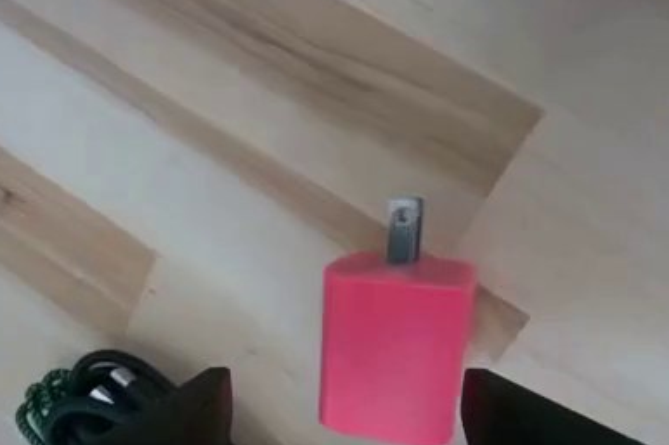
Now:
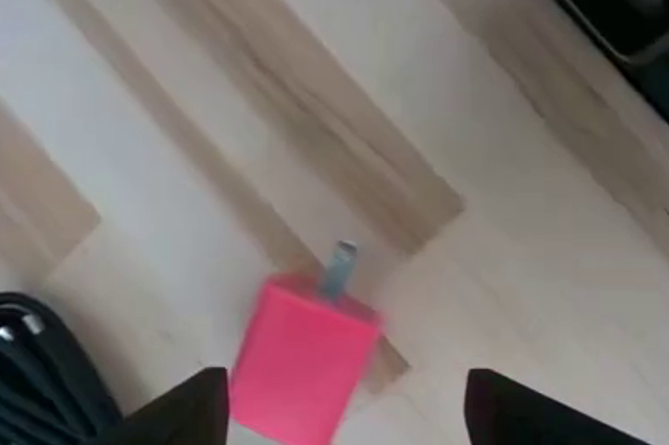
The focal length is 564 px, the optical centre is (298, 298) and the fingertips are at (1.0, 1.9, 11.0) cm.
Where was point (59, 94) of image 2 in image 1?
[81, 144]
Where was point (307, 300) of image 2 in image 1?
[375, 277]
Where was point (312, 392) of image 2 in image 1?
[411, 377]
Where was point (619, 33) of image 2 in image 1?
out of view
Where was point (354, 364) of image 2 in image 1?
[451, 334]
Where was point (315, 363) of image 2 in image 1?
[403, 345]
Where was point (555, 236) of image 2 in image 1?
out of view
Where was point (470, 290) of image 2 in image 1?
[575, 208]
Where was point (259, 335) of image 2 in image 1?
[332, 328]
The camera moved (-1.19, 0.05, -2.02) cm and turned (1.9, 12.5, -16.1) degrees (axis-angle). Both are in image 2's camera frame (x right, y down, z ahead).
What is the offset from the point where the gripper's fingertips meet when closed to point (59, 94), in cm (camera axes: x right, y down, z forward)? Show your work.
Match in image 1: (81, 144)
Lens distortion: small
With the camera's turn undone = (81, 144) rotated by (-1.9, -12.5, 16.1) degrees = (-14, 71)
Parallax in x = -14 - 59 = -73 px
Pixels from centre = -14 - 298 = -312 px
Depth = (focal length · move right - pixels from centre · move ahead) / parallax = (564 · (-1.19) - (-312) · (-2.02)) / (-73) = (-671.16 - 630.24) / (-73) = -1301.4 / (-73) = 17.8 cm
Right of the camera = (x - centre x) · depth / focal length = (59 - 298) · 17.8 / 564 = -7.5 cm
Down from the camera = (y - centre y) · depth / focal length = (94 - 298) · 17.8 / 564 = -6.4 cm
Offset = (right, down, depth) - fingertips = (-7.5, -6.4, 17.8) - (1.0, 1.9, 11.0) = (-8.5, -8.3, 6.8) cm
Between the fingers? no
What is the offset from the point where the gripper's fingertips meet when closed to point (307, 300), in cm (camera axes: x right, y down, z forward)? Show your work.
Match in image 1: (375, 277)
Lens distortion: small
With the camera's turn undone = (375, 277) rotated by (-1.9, -12.5, 16.1) degrees = (253, 300)
Parallax in x = 253 - 307 = -54 px
Pixels from centre = 253 - 298 = -45 px
Depth = (focal length · move right - pixels from centre · move ahead) / parallax = (564 · (-1.19) - (-45) · (-2.02)) / (-54) = (-671.16 - 90.9) / (-54) = -762.06 / (-54) = 14.1 cm
Right of the camera = (x - centre x) · depth / focal length = (307 - 298) · 14.1 / 564 = 0.2 cm
Down from the camera = (y - centre y) · depth / focal length = (300 - 298) · 14.1 / 564 = 0.0 cm
Offset = (right, down, depth) - fingertips = (0.2, 0.0, 14.1) - (1.0, 1.9, 11.0) = (-0.8, -1.9, 3.1) cm
Between the fingers? no
